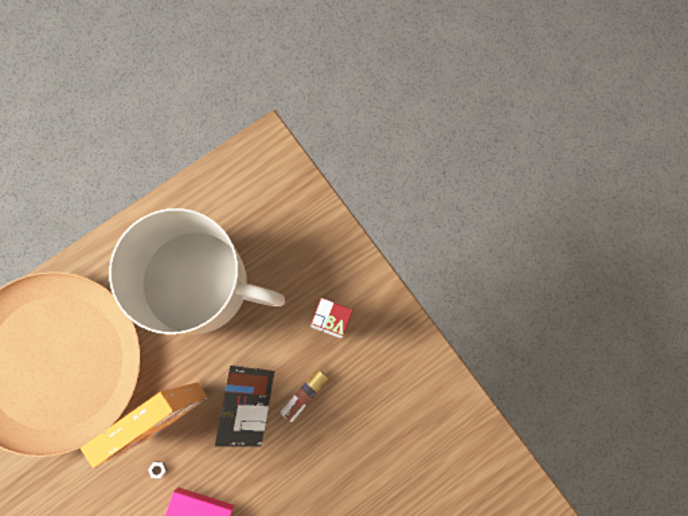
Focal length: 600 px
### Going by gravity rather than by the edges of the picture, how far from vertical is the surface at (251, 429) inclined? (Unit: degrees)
44

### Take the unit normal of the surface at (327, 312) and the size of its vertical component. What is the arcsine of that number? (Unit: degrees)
90

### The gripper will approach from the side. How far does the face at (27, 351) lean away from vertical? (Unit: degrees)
90

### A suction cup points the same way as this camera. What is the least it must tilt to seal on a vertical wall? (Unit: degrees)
81

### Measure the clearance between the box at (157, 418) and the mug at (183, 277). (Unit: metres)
0.04

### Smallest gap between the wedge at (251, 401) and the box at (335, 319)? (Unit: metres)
0.05

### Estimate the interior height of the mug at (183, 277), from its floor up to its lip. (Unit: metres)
0.08

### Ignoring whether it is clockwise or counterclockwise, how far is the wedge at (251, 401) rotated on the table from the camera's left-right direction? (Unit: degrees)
81

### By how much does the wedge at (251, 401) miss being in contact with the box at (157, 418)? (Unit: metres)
0.02

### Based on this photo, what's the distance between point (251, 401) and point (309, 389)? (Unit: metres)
0.05

